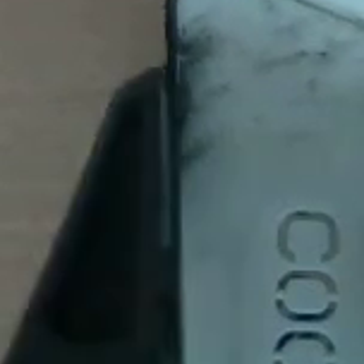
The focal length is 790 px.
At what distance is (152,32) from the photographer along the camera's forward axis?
149 mm

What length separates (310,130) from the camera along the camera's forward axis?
118 millimetres

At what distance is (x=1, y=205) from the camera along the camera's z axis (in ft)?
0.490

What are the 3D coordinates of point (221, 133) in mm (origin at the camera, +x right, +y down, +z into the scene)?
(6, -8, 119)

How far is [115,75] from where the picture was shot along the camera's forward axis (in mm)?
149

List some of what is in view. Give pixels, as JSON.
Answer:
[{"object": "knife", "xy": [319, 271]}]

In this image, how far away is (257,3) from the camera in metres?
0.122

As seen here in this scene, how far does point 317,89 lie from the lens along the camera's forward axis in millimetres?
119

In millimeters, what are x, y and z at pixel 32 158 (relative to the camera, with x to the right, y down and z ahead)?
(-28, -5, 149)

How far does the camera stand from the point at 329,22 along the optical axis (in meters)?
0.122

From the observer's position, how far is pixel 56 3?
0.494ft
